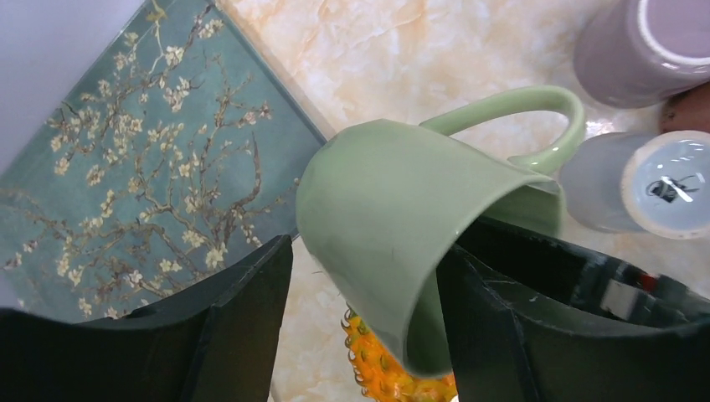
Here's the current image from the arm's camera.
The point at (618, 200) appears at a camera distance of 23.3 cm.
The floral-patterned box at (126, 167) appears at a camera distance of 42.4 cm.
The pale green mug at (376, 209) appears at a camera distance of 12.7 cm.
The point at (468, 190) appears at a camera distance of 11.4 cm.
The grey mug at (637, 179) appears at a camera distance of 22.5 cm.
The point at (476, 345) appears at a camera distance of 9.7 cm.
